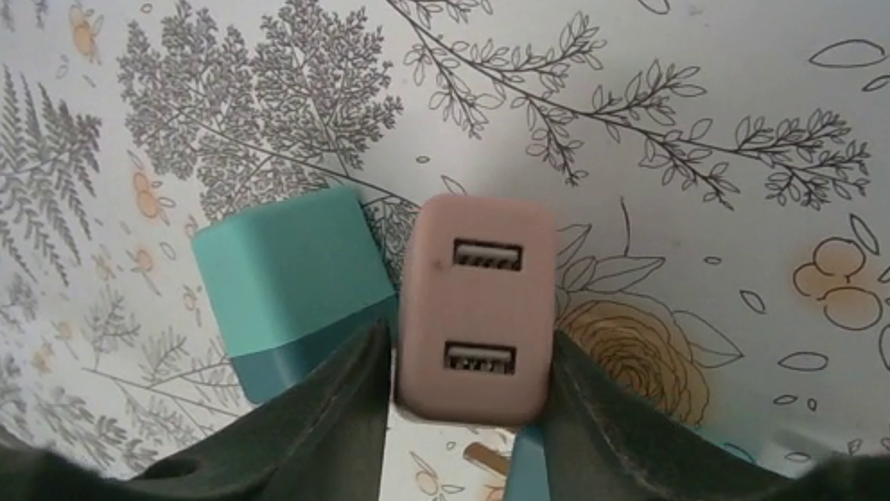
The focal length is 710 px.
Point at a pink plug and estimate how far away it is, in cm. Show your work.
Pixel: (472, 273)
Endpoints: (467, 422), (487, 199)
Size in pixels = sqrt((487 - 467)^2 + (422 - 199)^2) = 224 px
Actual size: about 4.0 cm
Depth = focal length * actual size / size in pixels = 710 * 4.0 / 224 = 12.7 cm
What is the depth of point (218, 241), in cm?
16.4
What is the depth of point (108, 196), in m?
0.263
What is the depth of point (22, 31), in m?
0.264
